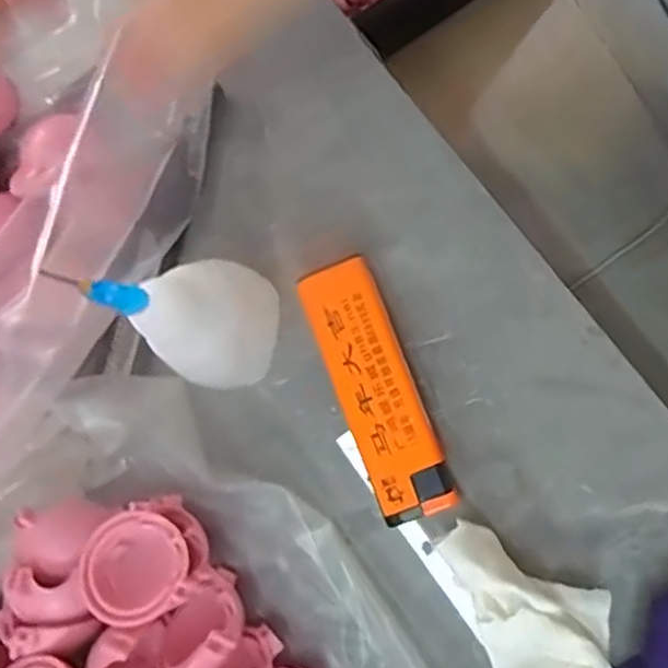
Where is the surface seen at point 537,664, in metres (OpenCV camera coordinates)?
(0.057, 0.093, 0.188)

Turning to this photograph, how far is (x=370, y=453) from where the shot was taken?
0.203 m

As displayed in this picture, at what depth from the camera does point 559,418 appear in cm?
20.3

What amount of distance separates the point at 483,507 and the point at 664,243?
0.224 m

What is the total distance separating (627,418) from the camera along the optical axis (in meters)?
0.199

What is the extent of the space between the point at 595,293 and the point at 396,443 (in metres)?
0.205

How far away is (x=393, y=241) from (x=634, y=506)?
11.1 centimetres

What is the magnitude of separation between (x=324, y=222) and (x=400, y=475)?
8.5cm

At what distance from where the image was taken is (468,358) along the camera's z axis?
8.24 inches

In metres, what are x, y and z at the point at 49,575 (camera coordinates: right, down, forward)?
(-0.079, 0.068, 0.203)

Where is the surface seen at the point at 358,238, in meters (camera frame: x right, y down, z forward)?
(0.008, -0.031, 0.220)

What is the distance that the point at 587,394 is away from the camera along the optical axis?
20.2cm

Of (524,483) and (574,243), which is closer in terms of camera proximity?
(524,483)

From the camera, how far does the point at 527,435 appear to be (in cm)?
20.4

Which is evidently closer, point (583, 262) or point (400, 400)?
point (400, 400)

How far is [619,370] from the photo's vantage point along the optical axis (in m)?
0.201

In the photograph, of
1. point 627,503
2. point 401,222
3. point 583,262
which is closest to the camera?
point 627,503

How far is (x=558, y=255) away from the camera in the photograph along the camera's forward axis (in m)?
0.363

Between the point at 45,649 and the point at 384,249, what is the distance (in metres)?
0.150

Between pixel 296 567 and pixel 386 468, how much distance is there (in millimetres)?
45

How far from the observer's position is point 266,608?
0.217m

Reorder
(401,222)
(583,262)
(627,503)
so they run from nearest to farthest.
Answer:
(627,503)
(401,222)
(583,262)
